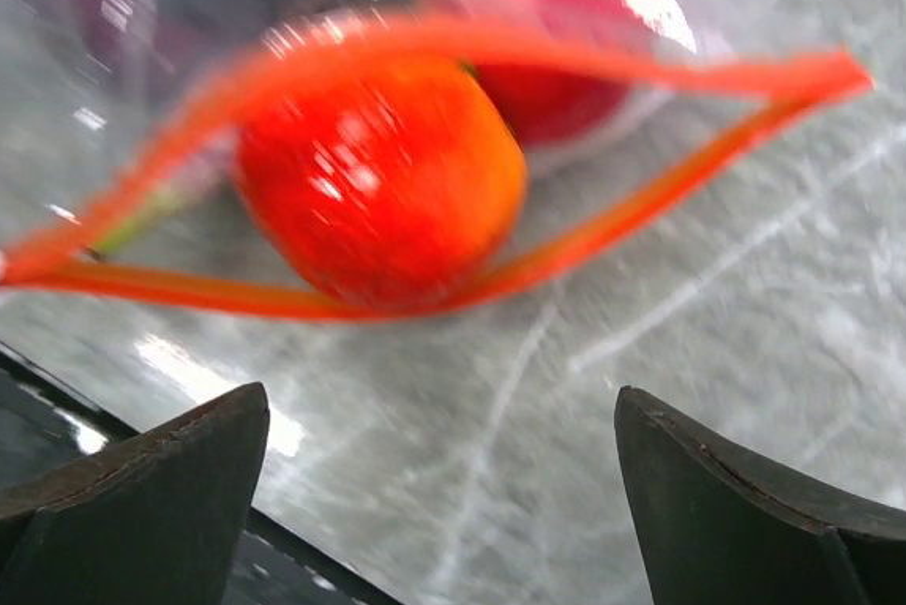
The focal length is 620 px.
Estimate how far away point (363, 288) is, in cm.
16.3
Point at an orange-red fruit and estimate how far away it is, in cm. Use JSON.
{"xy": [382, 180], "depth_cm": 14.8}
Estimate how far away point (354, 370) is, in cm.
22.5
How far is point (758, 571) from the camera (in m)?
0.079
